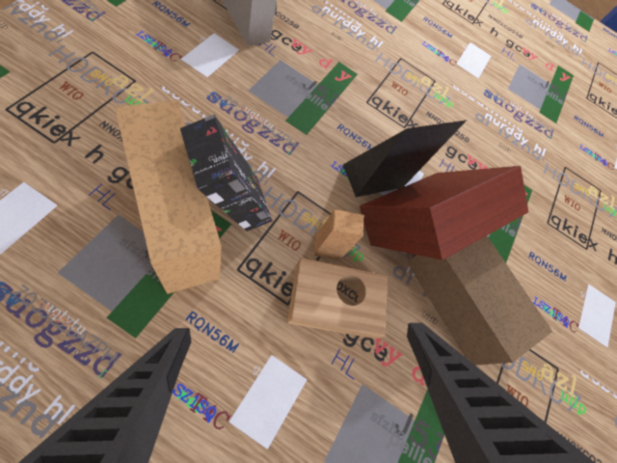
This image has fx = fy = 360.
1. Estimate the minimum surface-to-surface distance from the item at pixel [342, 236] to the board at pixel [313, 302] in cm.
1.0 cm.
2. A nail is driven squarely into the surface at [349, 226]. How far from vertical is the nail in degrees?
1°.
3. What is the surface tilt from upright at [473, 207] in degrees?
61°.
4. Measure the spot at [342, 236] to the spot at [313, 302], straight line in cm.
5.0 cm.
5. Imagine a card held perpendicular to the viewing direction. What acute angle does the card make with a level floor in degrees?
26°.
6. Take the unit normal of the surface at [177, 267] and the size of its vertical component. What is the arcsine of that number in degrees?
0°.
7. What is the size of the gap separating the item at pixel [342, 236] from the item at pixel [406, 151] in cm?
4.5 cm.
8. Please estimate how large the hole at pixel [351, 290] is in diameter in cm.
2.2 cm.
